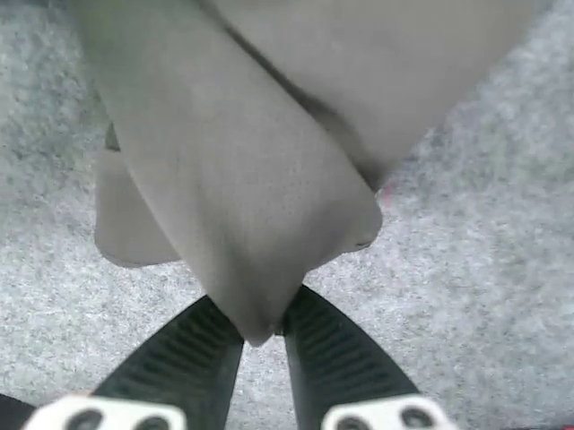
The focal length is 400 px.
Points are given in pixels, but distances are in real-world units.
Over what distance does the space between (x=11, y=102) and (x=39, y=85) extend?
0.049 feet

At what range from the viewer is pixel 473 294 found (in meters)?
0.193

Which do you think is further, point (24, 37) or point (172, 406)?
point (24, 37)

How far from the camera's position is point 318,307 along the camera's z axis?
115 mm

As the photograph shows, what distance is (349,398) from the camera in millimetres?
82

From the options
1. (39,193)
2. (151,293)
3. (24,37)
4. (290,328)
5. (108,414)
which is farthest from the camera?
(151,293)

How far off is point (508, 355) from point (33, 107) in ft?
0.815

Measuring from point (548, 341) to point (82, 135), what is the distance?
238 millimetres

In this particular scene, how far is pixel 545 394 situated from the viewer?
22.8 centimetres

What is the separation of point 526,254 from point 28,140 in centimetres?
21.7

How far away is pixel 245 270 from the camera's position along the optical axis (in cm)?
12.5

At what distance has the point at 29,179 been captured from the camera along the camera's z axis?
173 millimetres

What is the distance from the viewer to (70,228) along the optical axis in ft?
0.608

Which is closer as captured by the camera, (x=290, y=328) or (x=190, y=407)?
(x=190, y=407)

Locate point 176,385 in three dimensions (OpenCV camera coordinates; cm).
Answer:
(-2.5, 3.5, 8.4)

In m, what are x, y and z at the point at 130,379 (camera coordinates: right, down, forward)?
(-0.034, 0.033, 0.083)

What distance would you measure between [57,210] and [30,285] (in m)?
0.052

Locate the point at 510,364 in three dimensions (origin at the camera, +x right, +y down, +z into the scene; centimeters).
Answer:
(11.5, 7.9, 21.6)

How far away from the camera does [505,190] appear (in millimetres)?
165

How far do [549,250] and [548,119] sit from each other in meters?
0.061

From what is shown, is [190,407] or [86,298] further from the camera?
[86,298]

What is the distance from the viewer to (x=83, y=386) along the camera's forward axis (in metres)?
0.239

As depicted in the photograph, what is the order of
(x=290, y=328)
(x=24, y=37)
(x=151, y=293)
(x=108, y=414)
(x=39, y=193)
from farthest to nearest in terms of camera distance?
(x=151, y=293) → (x=39, y=193) → (x=24, y=37) → (x=290, y=328) → (x=108, y=414)
